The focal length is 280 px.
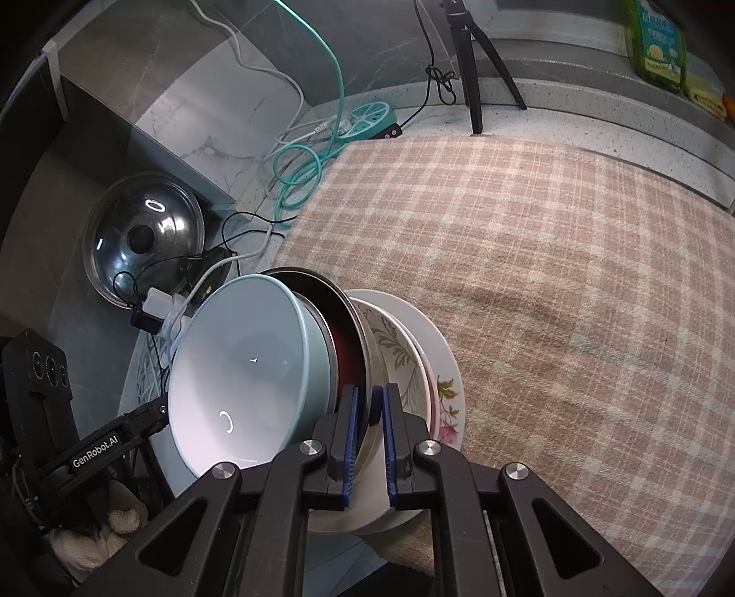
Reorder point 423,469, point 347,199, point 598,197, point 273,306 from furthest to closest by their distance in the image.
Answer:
point 347,199
point 598,197
point 273,306
point 423,469

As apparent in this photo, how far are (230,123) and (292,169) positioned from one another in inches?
6.71

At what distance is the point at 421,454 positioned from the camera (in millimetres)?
76

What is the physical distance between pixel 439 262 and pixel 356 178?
0.614ft

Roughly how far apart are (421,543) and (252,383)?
0.586ft

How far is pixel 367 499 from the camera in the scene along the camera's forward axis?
15.0 centimetres

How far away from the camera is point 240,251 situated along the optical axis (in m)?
0.484

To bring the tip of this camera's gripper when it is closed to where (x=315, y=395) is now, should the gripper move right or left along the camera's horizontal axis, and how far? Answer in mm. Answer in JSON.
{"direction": "left", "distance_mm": 23}

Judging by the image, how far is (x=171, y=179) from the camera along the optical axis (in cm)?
46.4

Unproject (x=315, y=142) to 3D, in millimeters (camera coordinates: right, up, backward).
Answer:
(-95, 314, -428)

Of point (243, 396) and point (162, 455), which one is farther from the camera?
point (162, 455)

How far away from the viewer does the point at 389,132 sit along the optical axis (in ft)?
1.259

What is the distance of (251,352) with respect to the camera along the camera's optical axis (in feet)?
0.486

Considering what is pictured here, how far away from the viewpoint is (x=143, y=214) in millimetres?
465

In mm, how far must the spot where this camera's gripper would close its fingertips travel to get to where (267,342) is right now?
62

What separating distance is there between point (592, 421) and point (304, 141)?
1.746 ft

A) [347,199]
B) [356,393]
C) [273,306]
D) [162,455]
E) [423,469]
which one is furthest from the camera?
[162,455]

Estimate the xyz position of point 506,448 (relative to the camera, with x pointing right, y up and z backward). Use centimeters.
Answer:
(9.8, -9.2, -16.9)

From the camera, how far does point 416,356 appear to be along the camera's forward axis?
0.170 m

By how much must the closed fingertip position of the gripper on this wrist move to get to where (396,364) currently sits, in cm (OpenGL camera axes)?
(1.8, 0.5, -6.7)

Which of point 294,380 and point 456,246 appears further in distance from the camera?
point 456,246

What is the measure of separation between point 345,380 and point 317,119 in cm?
63.8

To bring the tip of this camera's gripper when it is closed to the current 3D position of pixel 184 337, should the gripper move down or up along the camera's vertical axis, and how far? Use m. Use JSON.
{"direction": "up", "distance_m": 0.025}

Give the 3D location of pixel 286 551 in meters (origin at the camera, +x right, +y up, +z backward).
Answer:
(-0.016, -0.047, -0.041)

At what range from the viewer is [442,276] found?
23.7cm

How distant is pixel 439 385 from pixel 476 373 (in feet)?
0.120

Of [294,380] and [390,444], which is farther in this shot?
[294,380]
